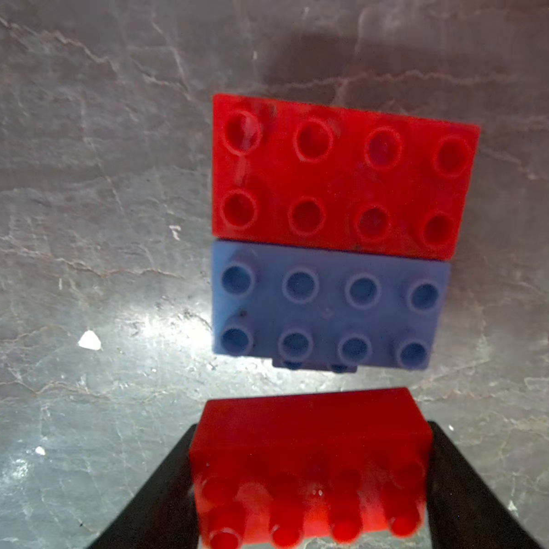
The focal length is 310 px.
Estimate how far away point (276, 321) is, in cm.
8.3
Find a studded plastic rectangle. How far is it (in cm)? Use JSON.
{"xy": [331, 178], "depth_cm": 7.4}
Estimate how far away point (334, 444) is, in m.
0.081
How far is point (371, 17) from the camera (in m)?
0.098
